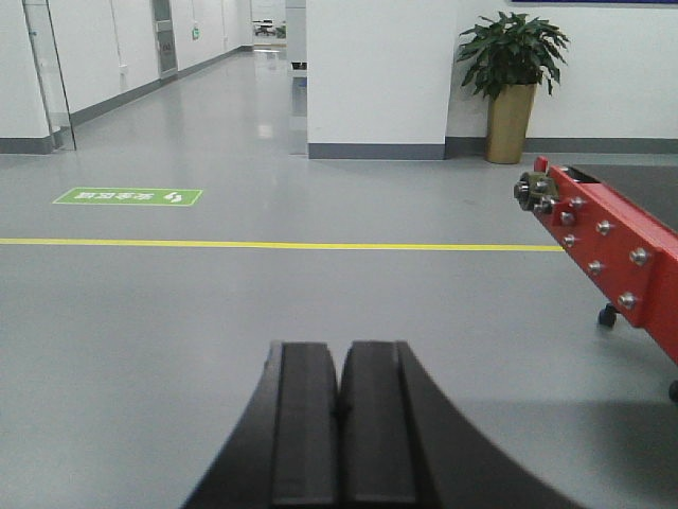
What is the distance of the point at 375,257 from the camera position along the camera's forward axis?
2206 mm

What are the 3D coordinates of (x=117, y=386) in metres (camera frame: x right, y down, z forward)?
(-0.601, 0.412, 1.480)

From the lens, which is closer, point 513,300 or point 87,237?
point 513,300

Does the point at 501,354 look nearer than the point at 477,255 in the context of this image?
Yes

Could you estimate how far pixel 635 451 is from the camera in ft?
4.153

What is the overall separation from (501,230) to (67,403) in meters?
1.875

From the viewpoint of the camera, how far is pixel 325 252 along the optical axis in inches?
88.48

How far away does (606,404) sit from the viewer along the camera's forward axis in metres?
1.414

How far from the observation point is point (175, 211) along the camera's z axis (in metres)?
2.677

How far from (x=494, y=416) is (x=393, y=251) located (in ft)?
3.236

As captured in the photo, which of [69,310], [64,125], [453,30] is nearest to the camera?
[69,310]

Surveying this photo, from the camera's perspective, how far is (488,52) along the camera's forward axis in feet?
10.484

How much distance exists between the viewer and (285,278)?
6.703 ft

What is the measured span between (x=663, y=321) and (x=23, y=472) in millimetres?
1317

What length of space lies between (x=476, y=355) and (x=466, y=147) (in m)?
2.367

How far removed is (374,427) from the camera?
106 mm

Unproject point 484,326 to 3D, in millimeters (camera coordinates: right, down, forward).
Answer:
(496, 292, 1750)

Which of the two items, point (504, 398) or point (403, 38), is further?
point (403, 38)

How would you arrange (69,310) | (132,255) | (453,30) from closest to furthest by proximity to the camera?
1. (69,310)
2. (132,255)
3. (453,30)

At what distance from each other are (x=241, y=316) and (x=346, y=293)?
39.5 cm

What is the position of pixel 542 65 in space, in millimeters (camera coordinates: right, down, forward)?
(1254, -1039, 3197)

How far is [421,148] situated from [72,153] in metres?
2.384

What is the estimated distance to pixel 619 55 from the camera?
348.4cm
